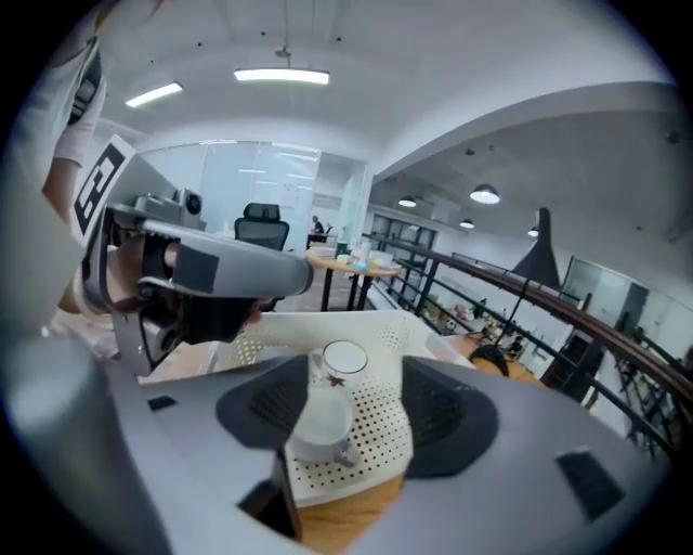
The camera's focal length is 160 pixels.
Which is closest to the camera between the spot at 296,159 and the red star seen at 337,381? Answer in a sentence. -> Looking at the spot at 296,159 and the red star seen at 337,381, what sits nearer the lens is the red star seen at 337,381.
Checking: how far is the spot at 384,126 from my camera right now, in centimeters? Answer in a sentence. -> The distance from the camera to the spot at 384,126 is 241.6 cm.
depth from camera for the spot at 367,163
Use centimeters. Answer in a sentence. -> The range from the camera to the spot at 367,163 is 267.4 cm.
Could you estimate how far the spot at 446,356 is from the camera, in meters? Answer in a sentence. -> Relative to the camera, the spot at 446,356 sits at a depth of 0.243 m.
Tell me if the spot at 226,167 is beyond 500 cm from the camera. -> No
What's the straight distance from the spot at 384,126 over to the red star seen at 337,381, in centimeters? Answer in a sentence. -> Measured point to point, the spot at 384,126 and the red star seen at 337,381 are 377.4 cm apart.
